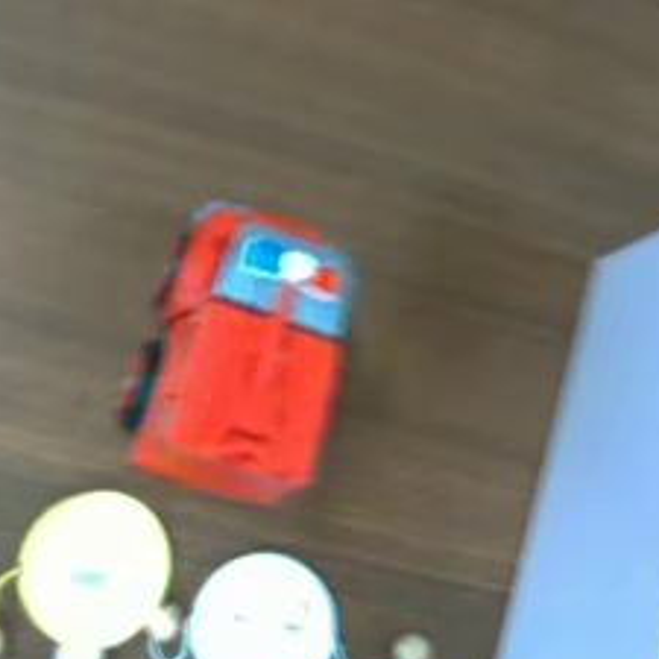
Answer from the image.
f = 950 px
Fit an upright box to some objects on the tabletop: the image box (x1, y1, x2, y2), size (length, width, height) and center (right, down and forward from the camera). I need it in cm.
red toy car: [117, 205, 354, 504], [8.9, 5.6, 7.2], [-3.4, 1.0, 31.2] cm

